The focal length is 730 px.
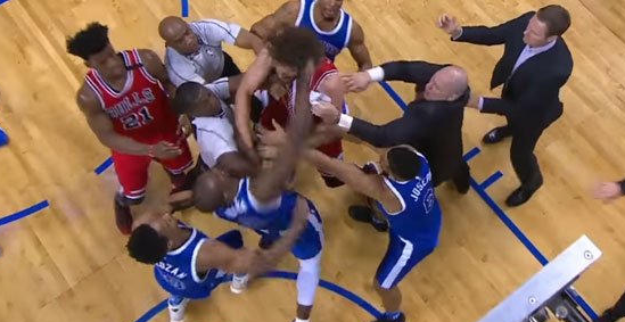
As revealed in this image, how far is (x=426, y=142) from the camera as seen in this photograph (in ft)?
10.9

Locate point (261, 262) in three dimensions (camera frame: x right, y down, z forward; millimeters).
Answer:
(-210, 416, 2999)

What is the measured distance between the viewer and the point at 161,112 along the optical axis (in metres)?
3.46

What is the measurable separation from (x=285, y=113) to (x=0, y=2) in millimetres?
2310

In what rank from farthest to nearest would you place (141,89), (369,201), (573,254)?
(369,201)
(141,89)
(573,254)

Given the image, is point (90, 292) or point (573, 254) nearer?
point (573, 254)

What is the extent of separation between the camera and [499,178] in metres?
4.11

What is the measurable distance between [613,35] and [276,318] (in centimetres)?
275

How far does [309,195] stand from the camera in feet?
13.3

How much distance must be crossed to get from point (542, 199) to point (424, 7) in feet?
4.82

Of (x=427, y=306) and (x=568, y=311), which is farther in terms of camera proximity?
(x=427, y=306)

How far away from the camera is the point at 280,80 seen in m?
3.25

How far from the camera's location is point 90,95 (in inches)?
126

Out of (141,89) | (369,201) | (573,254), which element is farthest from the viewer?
(369,201)

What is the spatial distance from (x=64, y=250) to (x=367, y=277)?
161 cm

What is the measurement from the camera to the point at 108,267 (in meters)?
3.85

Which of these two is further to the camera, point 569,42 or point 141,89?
point 569,42

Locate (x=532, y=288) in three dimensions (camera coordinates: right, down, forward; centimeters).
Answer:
(82, 47, 268)

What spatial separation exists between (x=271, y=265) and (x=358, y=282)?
2.83 feet

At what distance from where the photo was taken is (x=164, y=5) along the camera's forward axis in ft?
15.3

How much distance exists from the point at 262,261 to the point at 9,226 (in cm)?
173

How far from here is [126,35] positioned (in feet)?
14.9

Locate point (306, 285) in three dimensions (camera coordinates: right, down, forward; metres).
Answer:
(-0.03, 0.59, 3.46)
